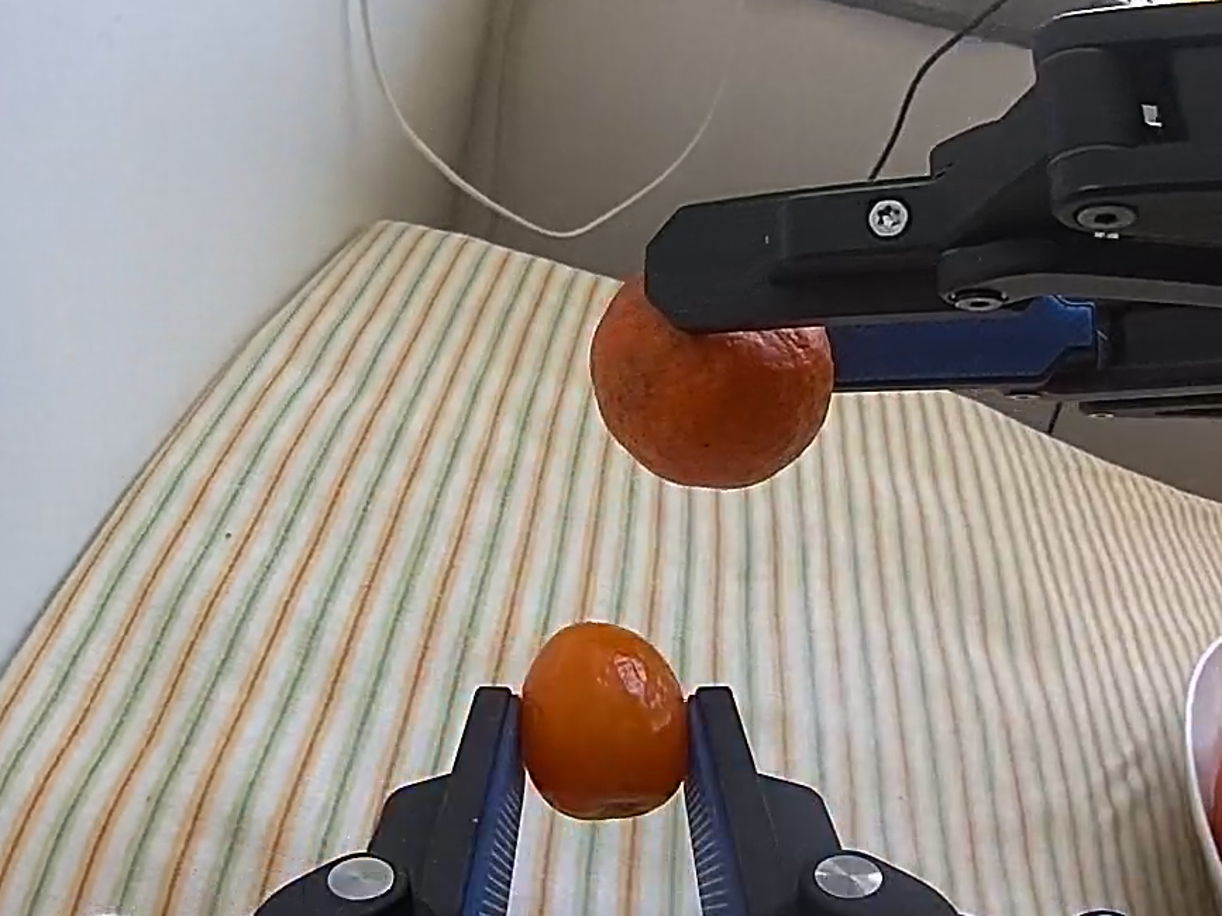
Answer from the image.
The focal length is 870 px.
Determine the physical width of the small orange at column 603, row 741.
23 mm.
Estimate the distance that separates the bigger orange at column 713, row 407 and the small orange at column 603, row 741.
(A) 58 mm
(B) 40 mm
A
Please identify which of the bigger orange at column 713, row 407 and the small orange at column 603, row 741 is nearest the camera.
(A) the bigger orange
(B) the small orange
B
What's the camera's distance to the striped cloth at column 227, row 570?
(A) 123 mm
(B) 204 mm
B
